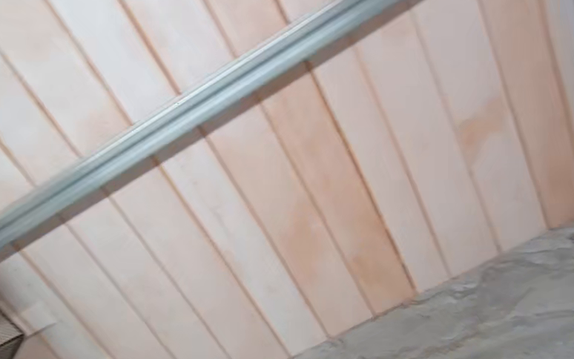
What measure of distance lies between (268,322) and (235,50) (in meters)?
0.350

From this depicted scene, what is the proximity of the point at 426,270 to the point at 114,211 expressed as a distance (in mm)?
416

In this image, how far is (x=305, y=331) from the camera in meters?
0.703

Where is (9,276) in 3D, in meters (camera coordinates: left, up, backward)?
(0.379, -0.125, -0.665)

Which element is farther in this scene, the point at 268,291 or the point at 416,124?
the point at 268,291

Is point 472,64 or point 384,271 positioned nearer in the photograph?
point 472,64

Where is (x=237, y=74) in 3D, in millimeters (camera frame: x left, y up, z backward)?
(52, 98, -526)

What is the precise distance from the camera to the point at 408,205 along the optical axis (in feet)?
2.060

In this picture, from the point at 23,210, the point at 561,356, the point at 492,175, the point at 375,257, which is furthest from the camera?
the point at 375,257

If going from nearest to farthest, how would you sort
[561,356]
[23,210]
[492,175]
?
[561,356] → [23,210] → [492,175]

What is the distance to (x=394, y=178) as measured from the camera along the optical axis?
0.614 m

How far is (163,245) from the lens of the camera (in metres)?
0.651

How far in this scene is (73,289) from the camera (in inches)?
26.57

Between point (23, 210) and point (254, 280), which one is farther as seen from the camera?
point (254, 280)

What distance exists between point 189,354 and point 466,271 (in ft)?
1.361

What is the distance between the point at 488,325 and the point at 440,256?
104 mm

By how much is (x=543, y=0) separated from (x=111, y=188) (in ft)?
1.710

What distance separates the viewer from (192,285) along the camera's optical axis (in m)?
0.674

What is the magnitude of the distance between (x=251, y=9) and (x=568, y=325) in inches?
18.46

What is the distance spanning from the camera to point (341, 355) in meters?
0.675

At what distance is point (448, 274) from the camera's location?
0.665 meters

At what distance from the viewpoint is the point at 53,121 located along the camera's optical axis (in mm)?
581

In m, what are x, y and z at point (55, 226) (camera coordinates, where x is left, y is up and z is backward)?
(0.300, -0.059, -0.638)
